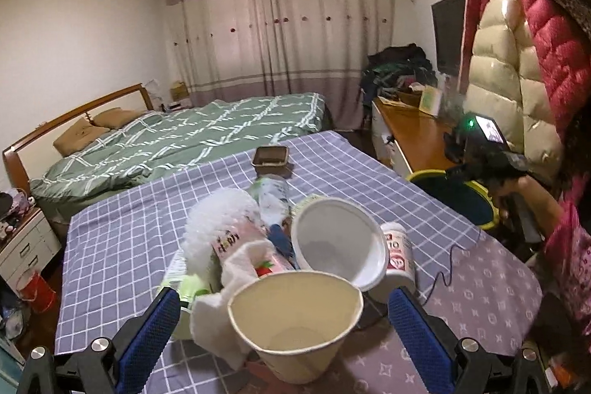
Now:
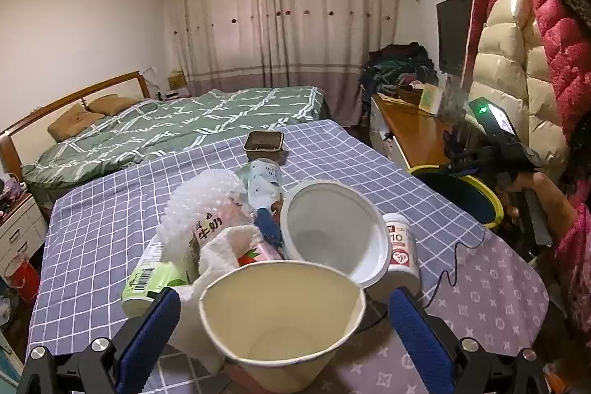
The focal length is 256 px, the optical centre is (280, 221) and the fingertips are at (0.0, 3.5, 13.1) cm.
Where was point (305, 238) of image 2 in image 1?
[312, 248]
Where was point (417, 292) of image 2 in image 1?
[414, 292]
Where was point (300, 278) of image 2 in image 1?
[310, 285]
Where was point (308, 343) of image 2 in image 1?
[318, 339]
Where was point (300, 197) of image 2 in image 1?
[308, 212]
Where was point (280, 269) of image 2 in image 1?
[293, 279]
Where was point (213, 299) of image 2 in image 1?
[239, 305]
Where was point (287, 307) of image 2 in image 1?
[299, 308]
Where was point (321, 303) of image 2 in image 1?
[327, 303]
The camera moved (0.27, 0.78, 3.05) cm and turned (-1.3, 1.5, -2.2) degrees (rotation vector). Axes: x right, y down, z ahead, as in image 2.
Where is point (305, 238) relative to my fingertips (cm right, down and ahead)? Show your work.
In image 1: (312, 248)
Lens distortion: small
Without the rotation = (312, 248) rotated by (1.3, -1.5, 2.2) degrees = (304, 243)
Shift in y = 243 - 238 = 5 px, too small to triangulate
Estimated depth: about 21.5 cm
Right of the camera = (x - centre x) * depth / focal length = (305 - 280) * 21.5 / 256 = 2.1 cm
Down from the camera = (y - centre y) * depth / focal length = (238 - 221) * 21.5 / 256 = 1.4 cm
From the fingertips = (right, down, depth) - fingertips = (2.1, 1.4, 21.5) - (0.0, 3.5, 13.1) = (2.1, -2.1, 8.4) cm
Is that point where the fingertips would close? no
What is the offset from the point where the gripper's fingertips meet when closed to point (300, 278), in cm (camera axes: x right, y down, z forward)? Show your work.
In image 1: (310, 285)
Lens distortion: small
Without the rotation = (310, 285) rotated by (1.3, -1.5, 2.2) degrees = (301, 280)
Shift in y = 280 - 278 = 2 px, too small to triangulate
Estimated depth: about 14.4 cm
Right of the camera = (x - centre x) * depth / focal length = (300 - 280) * 14.4 / 256 = 1.1 cm
Down from the camera = (y - centre y) * depth / focal length = (278 - 221) * 14.4 / 256 = 3.2 cm
From the fingertips = (right, down, depth) - fingertips = (1.1, 3.2, 14.4) - (0.0, 3.5, 13.1) = (1.1, -0.3, 1.3) cm
Is that point where the fingertips would close? maybe
